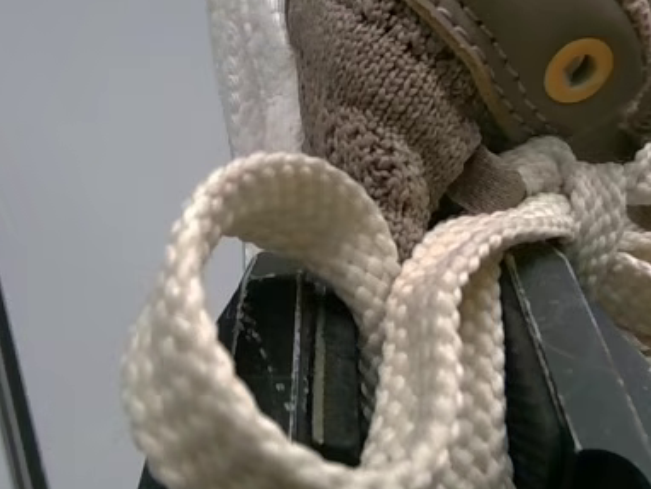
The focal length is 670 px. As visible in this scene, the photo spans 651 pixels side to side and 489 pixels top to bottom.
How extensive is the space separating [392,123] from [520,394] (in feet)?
0.105

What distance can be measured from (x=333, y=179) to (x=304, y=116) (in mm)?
19

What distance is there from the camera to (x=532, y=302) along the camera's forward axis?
67 mm

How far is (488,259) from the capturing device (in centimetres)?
6.9

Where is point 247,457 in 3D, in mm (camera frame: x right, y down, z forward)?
(-6, 17, 56)

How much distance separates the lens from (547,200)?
8.0 cm

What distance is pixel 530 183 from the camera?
0.263ft

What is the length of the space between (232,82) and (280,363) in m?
0.051

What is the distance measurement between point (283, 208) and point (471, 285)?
2.0 cm

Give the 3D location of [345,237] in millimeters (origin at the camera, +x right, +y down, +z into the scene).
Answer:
(2, -1, 69)

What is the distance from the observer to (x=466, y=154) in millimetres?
79

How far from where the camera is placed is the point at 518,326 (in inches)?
2.58

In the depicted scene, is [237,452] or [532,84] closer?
[237,452]

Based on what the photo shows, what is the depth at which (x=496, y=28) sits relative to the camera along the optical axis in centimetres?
7.6

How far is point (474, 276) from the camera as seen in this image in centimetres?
6.8

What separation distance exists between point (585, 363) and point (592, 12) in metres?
0.041

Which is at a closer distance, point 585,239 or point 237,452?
point 237,452

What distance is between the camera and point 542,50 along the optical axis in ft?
0.256

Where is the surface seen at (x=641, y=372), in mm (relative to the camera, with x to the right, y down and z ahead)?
(30, 12, 64)

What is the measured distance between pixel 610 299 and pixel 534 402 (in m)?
0.032
